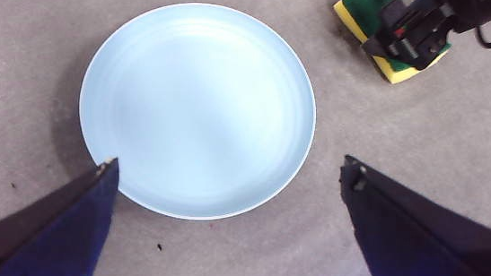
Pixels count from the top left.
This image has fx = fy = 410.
- So is the plate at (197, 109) left of the fingers, or right of them?
= left
- After going 20 inches forward, am I still short of the plate? Return a boolean.
= False
